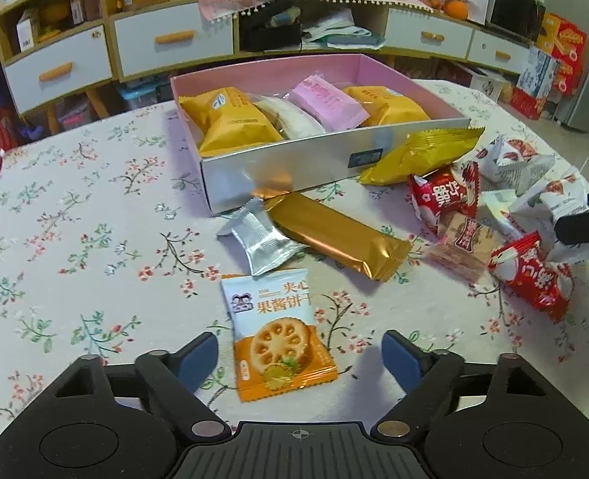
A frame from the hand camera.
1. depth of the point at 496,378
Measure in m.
0.070
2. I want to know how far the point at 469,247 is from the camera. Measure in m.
0.176
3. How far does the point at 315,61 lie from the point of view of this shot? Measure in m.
0.351
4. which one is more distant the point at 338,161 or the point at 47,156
point at 47,156
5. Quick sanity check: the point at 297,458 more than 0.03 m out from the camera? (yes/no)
yes
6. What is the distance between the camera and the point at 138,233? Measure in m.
0.209
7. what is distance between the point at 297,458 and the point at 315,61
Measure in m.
0.401
